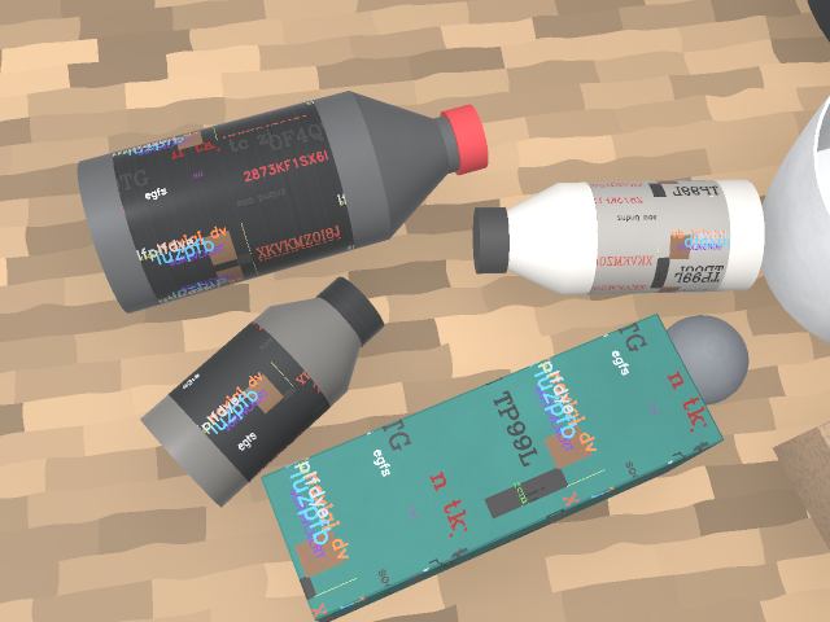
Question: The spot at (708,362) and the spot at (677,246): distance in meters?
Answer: 0.051

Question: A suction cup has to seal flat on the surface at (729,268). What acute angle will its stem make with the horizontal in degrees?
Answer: 32

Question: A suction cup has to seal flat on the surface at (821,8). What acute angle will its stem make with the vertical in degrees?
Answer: 81

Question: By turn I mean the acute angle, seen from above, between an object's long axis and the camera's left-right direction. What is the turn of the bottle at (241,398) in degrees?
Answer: 44

